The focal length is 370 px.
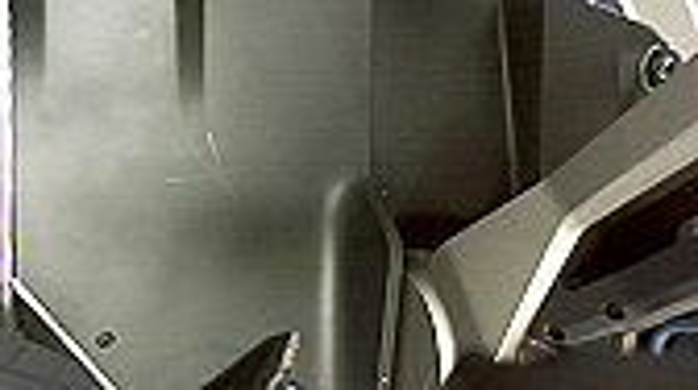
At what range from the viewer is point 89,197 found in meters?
0.22

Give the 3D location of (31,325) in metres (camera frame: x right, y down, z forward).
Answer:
(-0.181, 0.070, 0.214)

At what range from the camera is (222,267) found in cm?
25.0

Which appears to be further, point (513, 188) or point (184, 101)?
point (513, 188)

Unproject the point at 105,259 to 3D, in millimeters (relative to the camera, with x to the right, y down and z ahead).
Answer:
(-141, 32, 221)

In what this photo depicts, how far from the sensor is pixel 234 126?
0.25 meters

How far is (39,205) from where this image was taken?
206mm

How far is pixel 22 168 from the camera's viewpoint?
20.2 centimetres

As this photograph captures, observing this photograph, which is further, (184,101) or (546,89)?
(546,89)

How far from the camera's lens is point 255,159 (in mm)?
255

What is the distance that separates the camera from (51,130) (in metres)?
0.21

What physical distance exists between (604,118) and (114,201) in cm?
46.9

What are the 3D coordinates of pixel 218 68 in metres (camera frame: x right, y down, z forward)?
(-0.081, -0.089, 0.241)

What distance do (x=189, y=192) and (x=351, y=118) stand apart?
0.417ft

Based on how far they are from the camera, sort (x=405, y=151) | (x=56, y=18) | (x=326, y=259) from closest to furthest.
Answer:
(x=56, y=18), (x=326, y=259), (x=405, y=151)

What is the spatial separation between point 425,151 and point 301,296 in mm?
177

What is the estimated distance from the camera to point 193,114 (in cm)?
23.7

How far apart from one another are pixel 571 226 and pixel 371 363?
165 mm

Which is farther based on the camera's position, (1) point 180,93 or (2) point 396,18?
(2) point 396,18

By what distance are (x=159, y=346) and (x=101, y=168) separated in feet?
0.38

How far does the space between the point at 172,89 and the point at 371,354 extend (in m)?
0.22

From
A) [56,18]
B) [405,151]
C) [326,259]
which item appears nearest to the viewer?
[56,18]

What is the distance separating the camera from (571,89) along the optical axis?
38.0 cm
